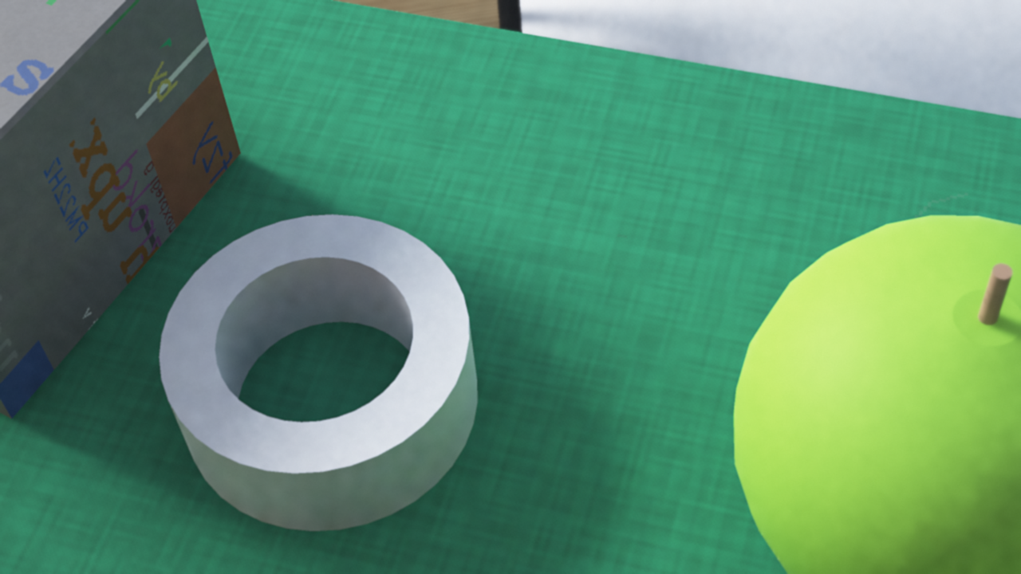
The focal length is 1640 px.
From the lens, point (444, 369) is about 258 mm away.
From the lens, point (810, 252) is about 291 mm away.
From the lens, point (903, 572) is about 212 mm away.
From the lens, point (1007, 176) is about 298 mm away.
From the lens, point (725, 292) is about 287 mm away.
